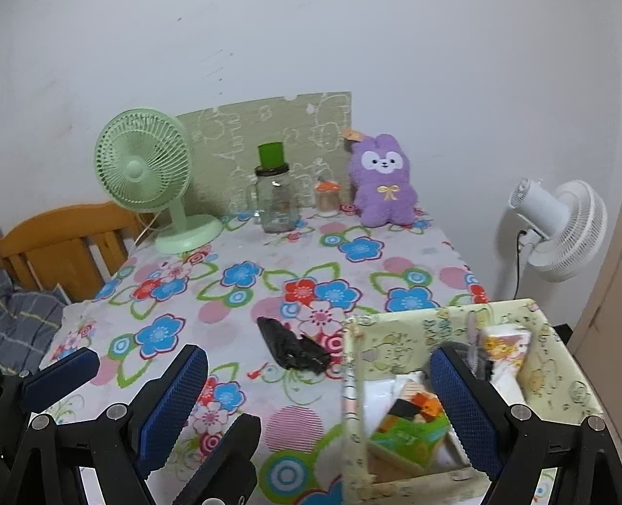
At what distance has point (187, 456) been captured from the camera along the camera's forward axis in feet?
0.761

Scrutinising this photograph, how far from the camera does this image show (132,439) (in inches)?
2.39

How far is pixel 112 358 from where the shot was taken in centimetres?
35.3

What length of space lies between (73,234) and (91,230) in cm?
9.2

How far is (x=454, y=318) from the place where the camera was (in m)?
0.248

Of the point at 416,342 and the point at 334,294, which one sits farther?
the point at 334,294

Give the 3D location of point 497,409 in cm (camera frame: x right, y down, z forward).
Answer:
(5.4, 4.5, 6.7)

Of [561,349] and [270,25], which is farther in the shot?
[270,25]

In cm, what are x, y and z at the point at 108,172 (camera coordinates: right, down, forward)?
(-39.7, -16.1, 48.0)

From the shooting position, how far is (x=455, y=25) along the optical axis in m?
0.517

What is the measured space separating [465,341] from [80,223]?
1.005m

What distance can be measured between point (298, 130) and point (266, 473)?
66.9cm

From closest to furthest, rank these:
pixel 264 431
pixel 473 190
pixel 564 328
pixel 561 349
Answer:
pixel 561 349, pixel 264 431, pixel 473 190, pixel 564 328

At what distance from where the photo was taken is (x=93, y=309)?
18.05 inches

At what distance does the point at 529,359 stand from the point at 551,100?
80.9 cm

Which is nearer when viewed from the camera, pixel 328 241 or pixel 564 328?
pixel 328 241

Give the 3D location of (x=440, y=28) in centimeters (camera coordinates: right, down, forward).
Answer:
(30.4, -54.5, 52.7)

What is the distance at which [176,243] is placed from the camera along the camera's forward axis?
62.4cm

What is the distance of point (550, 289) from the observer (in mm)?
907

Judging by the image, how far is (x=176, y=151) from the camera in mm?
494

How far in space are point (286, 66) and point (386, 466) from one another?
0.733 metres

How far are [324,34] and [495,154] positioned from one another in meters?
0.537

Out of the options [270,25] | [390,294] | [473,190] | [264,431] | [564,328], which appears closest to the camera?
[264,431]
